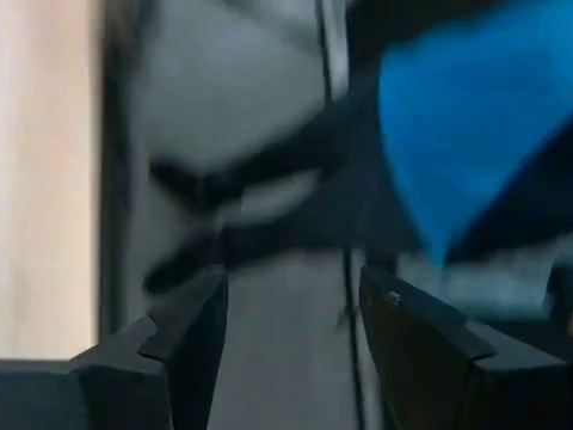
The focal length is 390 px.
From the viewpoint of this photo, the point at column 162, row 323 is 6.9 centimetres away.
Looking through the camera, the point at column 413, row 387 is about 7.8 centimetres away.
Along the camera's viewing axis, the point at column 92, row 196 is 28.1 centimetres out.
